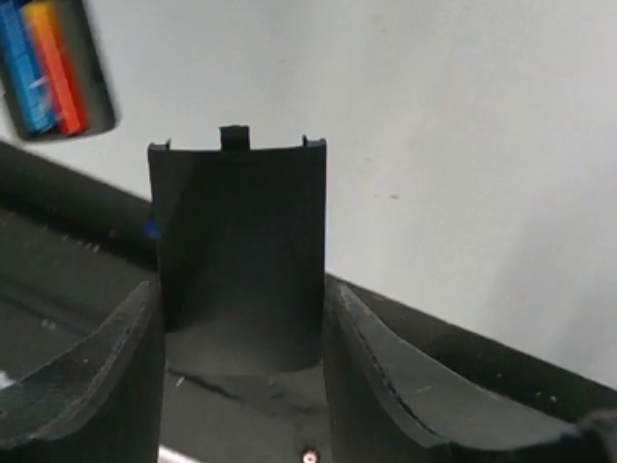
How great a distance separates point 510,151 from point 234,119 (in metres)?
0.144

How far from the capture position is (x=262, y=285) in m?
0.142

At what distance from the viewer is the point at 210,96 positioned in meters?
0.335

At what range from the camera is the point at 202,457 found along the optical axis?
0.418 meters

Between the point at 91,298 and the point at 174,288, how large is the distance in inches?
10.43

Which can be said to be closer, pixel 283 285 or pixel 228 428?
pixel 283 285

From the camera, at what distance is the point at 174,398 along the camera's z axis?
0.403m

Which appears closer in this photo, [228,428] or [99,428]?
[99,428]

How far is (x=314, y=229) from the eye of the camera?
141 mm

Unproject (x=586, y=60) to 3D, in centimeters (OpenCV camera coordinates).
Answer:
(13.2, -8.1, 31.2)

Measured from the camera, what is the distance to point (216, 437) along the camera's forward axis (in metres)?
0.410

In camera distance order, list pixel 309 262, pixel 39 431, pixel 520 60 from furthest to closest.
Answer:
1. pixel 520 60
2. pixel 309 262
3. pixel 39 431

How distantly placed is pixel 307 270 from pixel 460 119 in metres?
0.211

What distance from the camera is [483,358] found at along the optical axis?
38.2cm

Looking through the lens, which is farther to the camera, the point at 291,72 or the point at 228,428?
the point at 228,428

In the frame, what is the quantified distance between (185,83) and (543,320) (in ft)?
0.775

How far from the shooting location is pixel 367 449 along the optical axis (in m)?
0.086

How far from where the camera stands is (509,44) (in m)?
0.313

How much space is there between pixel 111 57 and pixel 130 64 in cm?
1.1

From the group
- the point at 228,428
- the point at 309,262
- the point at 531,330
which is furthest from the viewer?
the point at 228,428

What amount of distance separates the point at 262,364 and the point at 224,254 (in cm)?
2.9

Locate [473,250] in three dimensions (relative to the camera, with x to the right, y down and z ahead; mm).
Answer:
(89, 11, 355)

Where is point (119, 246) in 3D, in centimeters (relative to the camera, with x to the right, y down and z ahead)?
(-11.4, 0.9, 37.5)
